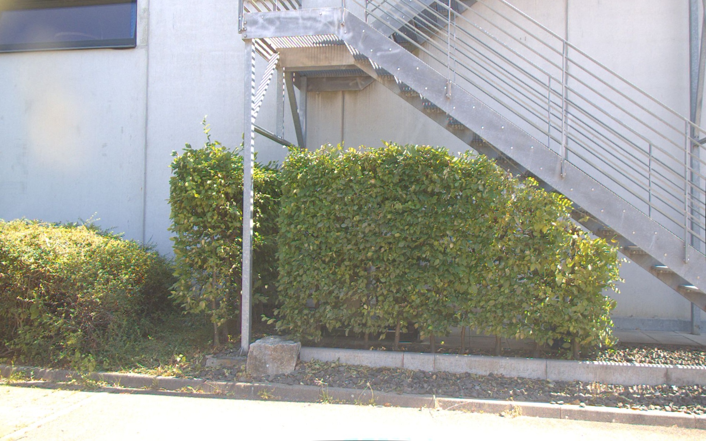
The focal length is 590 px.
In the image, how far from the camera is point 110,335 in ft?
20.1

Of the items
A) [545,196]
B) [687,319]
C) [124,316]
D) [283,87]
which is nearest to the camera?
[545,196]

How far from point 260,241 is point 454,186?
83.9 inches

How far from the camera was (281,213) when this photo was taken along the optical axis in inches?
273

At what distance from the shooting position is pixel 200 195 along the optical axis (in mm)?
5837

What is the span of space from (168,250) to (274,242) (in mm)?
2676

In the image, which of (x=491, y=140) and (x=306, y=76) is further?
(x=306, y=76)

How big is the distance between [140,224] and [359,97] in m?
3.57

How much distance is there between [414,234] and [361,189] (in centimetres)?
63

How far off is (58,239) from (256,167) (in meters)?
2.13

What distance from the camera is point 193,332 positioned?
21.5ft

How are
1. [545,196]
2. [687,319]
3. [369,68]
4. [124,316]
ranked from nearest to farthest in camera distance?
[545,196]
[124,316]
[369,68]
[687,319]

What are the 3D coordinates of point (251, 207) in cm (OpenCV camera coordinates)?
(-107, -9, 591)

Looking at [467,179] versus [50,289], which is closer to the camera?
[467,179]

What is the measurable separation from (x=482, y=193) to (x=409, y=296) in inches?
48.2

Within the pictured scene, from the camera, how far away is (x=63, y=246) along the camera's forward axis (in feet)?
19.6

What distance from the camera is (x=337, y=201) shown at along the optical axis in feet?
18.4

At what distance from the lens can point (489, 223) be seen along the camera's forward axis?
17.4 feet

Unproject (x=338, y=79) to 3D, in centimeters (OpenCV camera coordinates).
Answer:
(-27, -175, 796)

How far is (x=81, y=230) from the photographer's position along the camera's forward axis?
6.98 m

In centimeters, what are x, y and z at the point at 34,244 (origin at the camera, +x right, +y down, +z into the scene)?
(-339, 28, 621)

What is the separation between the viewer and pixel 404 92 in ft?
21.5

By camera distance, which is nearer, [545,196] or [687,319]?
[545,196]
